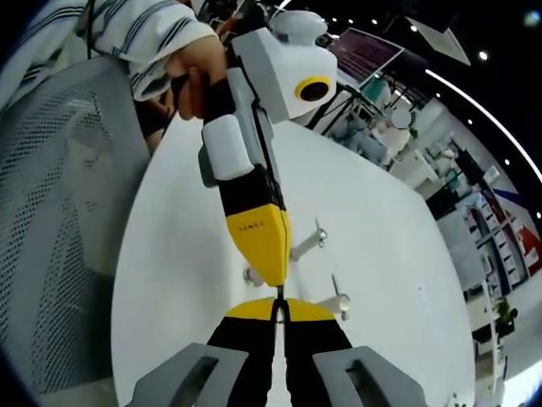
Depth comparison between pixel (194, 103) and pixel (132, 258): which is farther? Format: JSON
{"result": "pixel (132, 258)"}

Depth comparison between pixel (231, 287) and pixel (288, 83): which is farther? Format: JSON
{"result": "pixel (231, 287)"}

Depth comparison between pixel (271, 99) and pixel (373, 70): which is farther? Format: JSON
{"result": "pixel (373, 70)"}

